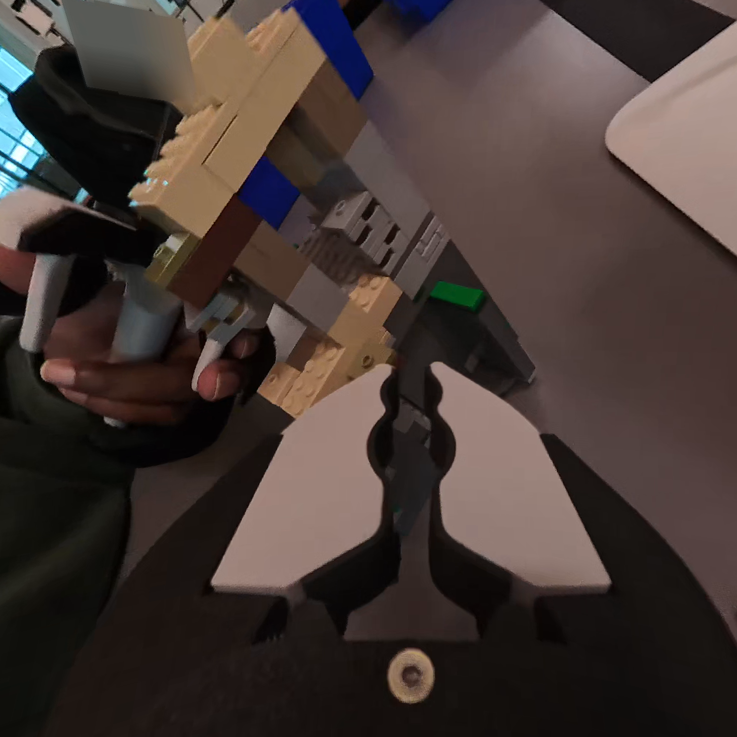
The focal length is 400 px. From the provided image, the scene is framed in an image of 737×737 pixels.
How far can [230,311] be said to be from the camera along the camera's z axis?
5.52 inches

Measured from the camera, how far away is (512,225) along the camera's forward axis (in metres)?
0.262

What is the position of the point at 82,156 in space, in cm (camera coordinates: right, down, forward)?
(-77.7, -57.9, 124.7)

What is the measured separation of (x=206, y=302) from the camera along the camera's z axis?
0.124 m

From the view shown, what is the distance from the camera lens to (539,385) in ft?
0.646

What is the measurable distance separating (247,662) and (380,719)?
0.060 ft

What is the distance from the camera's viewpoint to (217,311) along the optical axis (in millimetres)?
141

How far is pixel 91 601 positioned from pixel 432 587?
327 millimetres

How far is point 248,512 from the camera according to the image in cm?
7.7

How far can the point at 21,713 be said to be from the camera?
0.297 meters

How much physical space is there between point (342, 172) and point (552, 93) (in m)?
0.255

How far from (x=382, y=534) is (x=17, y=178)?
6.776 meters

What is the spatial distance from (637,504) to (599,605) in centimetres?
11.7

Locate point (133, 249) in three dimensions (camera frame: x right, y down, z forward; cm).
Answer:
(-10.0, -5.1, 19.1)

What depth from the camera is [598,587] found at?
0.057 m

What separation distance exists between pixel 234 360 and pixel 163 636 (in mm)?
146

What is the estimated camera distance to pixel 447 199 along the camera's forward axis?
32.2 centimetres

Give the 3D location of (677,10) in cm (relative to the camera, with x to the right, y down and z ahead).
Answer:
(20.2, -23.2, 25.4)
